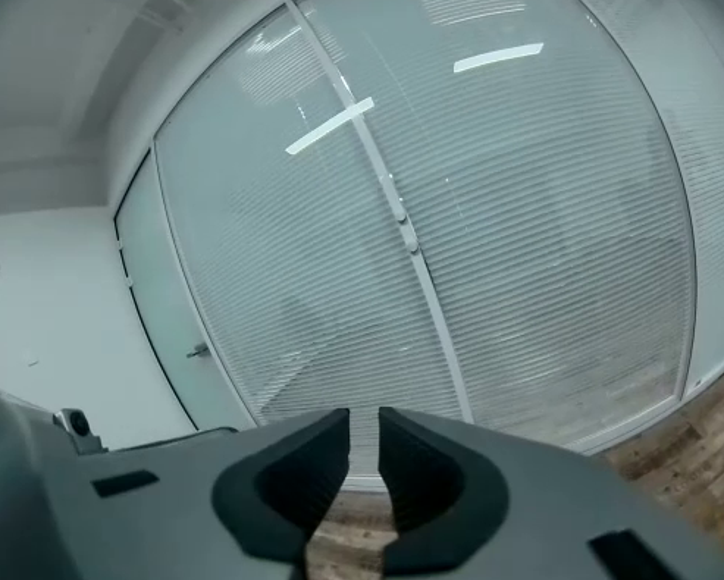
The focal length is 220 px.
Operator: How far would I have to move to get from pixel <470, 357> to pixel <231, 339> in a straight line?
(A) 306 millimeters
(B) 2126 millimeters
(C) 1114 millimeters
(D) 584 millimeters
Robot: C
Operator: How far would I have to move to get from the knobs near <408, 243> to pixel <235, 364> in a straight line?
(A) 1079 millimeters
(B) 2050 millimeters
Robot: A
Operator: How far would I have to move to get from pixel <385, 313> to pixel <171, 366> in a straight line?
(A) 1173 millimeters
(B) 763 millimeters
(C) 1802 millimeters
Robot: C
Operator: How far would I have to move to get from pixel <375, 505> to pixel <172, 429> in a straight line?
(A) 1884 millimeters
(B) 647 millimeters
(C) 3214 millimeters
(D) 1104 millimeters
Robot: A
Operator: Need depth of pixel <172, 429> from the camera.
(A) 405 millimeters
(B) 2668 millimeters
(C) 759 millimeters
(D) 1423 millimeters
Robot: D
